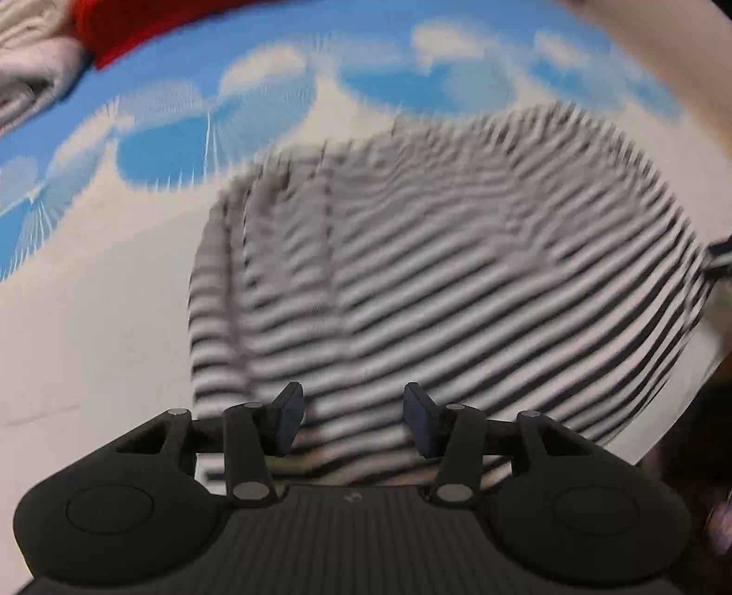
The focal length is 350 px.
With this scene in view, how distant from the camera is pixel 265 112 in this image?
352mm

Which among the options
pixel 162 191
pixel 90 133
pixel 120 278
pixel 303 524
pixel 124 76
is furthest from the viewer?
pixel 124 76

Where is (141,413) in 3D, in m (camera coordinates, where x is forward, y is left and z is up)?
(0.207, 0.167, -0.085)

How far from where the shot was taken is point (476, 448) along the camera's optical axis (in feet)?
0.246

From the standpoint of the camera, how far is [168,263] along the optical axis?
0.856 feet

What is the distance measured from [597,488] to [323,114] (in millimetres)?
391

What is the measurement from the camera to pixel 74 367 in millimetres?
217

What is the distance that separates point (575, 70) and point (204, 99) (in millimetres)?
660

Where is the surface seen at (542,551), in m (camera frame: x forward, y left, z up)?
(0.040, -0.029, -0.041)

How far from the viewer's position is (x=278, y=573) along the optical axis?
0.123 ft

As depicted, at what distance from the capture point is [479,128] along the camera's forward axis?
33.7 centimetres

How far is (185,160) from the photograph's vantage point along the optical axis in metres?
0.317

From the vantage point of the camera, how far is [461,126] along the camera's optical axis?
34.1cm

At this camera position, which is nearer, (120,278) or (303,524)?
(303,524)

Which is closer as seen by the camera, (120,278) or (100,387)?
(100,387)

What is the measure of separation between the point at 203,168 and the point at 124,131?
19.8 cm

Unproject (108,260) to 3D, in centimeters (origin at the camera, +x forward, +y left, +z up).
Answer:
(26.1, 24.5, 3.8)

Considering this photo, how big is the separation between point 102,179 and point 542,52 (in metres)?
0.771

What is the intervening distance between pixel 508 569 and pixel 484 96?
484mm

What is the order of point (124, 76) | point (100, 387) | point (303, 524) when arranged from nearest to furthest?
point (303, 524)
point (100, 387)
point (124, 76)

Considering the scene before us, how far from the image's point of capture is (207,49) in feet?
1.487

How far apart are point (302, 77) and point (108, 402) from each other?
17.04 inches

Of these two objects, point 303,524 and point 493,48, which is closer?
point 303,524
